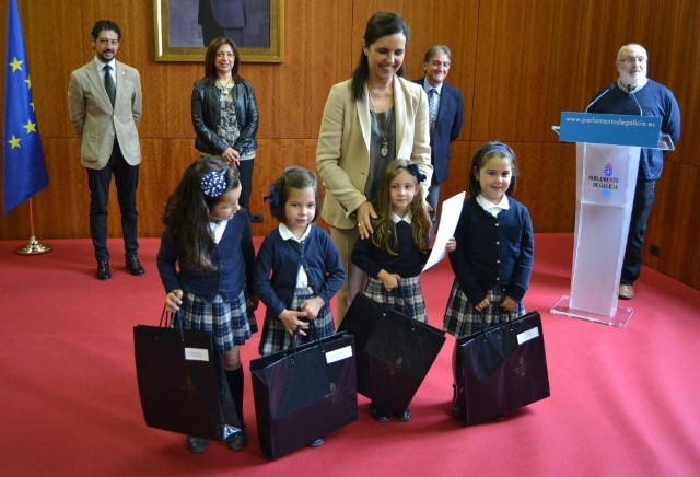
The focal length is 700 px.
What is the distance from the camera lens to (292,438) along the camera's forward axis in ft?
8.54

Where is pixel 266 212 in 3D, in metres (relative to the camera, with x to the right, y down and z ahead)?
(-0.72, -0.22, 6.05)

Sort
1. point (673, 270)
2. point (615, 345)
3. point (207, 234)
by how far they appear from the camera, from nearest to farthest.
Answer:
point (207, 234), point (615, 345), point (673, 270)

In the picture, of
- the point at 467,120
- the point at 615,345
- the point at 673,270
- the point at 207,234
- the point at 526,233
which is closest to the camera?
the point at 207,234

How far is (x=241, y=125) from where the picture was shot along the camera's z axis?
4961mm

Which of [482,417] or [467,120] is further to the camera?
[467,120]

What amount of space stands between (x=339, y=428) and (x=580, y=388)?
4.10ft

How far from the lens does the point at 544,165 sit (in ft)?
20.7

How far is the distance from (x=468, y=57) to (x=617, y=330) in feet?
9.49

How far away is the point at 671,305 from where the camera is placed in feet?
14.9

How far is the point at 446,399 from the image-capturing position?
3158 mm

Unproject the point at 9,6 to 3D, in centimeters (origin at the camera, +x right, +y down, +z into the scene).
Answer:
(-241, -164, 497)

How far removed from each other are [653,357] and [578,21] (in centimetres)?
342

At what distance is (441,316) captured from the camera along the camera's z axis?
4.27 meters

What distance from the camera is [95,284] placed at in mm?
4691

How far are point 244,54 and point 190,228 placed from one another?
3.50 m

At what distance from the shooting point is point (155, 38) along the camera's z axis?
553cm

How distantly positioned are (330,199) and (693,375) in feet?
6.68

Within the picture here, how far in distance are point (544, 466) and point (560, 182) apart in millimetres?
4157

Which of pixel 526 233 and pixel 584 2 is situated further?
pixel 584 2

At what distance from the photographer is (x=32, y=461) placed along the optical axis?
8.54 ft

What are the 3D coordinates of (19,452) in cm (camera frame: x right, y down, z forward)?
(-125, 81, 266)

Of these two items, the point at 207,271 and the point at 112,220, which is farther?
the point at 112,220
